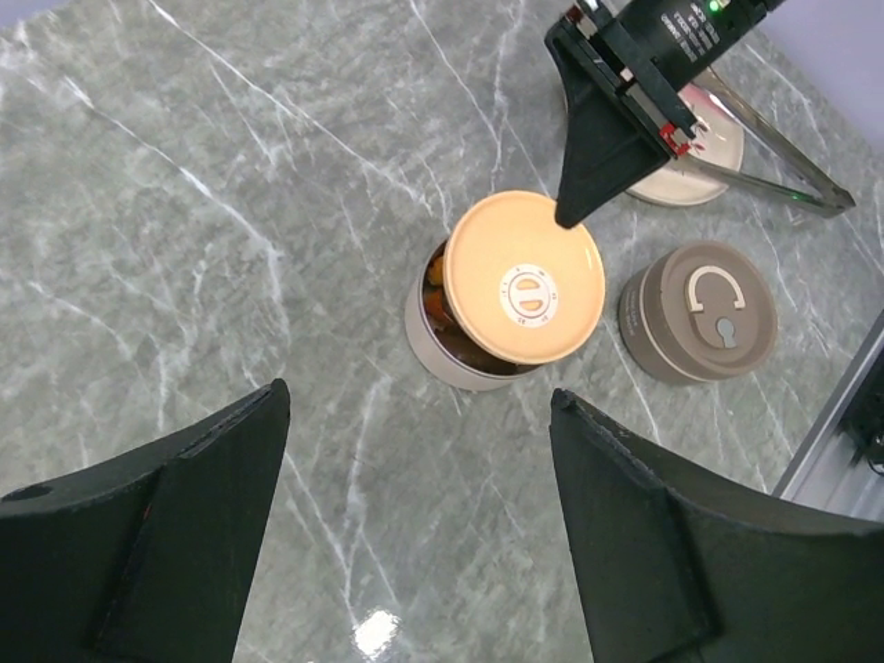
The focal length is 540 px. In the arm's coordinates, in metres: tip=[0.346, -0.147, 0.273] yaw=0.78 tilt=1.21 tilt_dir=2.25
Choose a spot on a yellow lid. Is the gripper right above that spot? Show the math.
Yellow lid: pixel (522, 275)
Where the gripper would land: (343, 466)
Gap right in the picture ≈ 0.100 m
Gap up in the picture ≈ 0.119 m
Picture right, in the arm's axes = (cos(yaw), sin(yaw)) = (cos(0.78), sin(0.78)) = (0.711, 0.703)
Picture up, in the arm's axes = (-sin(yaw), cos(yaw)) = (-0.703, 0.711)
Move = gap right × picture right + gap up × picture up = 0.100 × (0.711, 0.703) + 0.119 × (-0.703, 0.711) = (-0.013, 0.155) m
New position = tip + move = (0.346, -0.147) + (-0.013, 0.155) = (0.333, 0.008) m
Length of the move = √((-0.013)² + 0.155²) = 0.156 m
Lined up (within 0.02 m)? 0.156 ≥ 0.02, so no
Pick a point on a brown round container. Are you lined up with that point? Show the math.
Brown round container: pixel (698, 311)
Where the gripper would land: (343, 466)
Gap right in the picture ≈ 0.267 m
Gap up in the picture ≈ 0.125 m
Picture right, in the arm's axes = (cos(yaw), sin(yaw)) = (cos(0.78), sin(0.78)) = (0.711, 0.703)
Picture up, in the arm's axes = (-sin(yaw), cos(yaw)) = (-0.703, 0.711)
Move = gap right × picture right + gap up × picture up = 0.267 × (0.711, 0.703) + 0.125 × (-0.703, 0.711) = (0.102, 0.277) m
New position = tip + move = (0.346, -0.147) + (0.102, 0.277) = (0.448, 0.130) m
Length of the move = √(0.102² + 0.277²) = 0.295 m
Lined up (within 0.02 m)? 0.295 ≥ 0.02, so no
